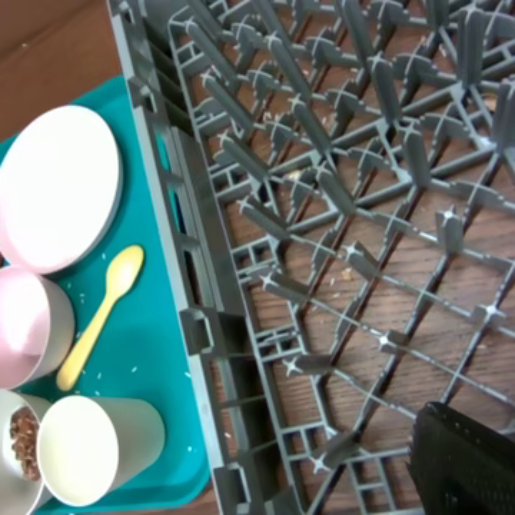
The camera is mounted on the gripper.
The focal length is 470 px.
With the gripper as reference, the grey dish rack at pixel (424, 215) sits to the right.
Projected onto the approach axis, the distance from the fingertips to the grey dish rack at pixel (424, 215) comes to 23.8 cm.
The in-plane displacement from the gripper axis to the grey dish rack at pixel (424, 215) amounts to 16.4 cm to the right and 3.9 cm down.
